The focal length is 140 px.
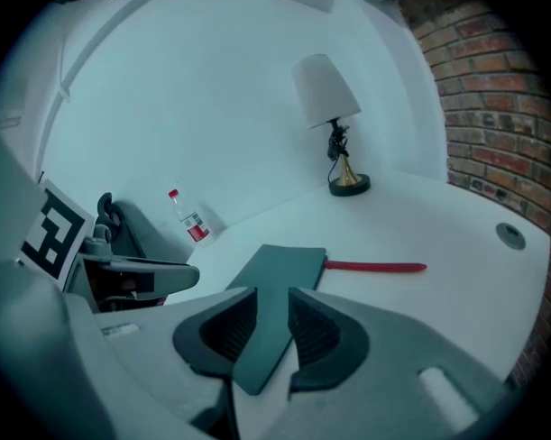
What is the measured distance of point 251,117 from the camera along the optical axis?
39.1 centimetres

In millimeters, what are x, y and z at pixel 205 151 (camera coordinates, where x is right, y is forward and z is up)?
(-251, 423, 245)

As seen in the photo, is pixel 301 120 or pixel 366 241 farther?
pixel 301 120

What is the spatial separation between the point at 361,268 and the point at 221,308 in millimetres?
192

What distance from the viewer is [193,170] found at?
446mm

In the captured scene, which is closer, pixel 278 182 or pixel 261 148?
pixel 261 148

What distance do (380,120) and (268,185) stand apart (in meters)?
0.543

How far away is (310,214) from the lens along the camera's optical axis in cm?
37.6

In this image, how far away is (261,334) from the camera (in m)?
0.144

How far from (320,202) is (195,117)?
1.715 feet

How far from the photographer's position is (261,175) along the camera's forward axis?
47.8 centimetres

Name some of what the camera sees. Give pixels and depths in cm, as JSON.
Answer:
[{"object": "pen", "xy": [376, 267], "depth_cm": 16.4}]

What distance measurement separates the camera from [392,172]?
0.378m

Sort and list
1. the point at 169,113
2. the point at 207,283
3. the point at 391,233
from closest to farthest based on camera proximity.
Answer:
1. the point at 391,233
2. the point at 207,283
3. the point at 169,113

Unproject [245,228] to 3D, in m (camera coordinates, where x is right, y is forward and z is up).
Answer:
(-0.104, 0.469, -0.030)

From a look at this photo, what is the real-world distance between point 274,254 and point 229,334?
20.6 centimetres

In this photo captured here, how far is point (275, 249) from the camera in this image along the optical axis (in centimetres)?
28.7

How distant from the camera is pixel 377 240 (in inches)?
8.09
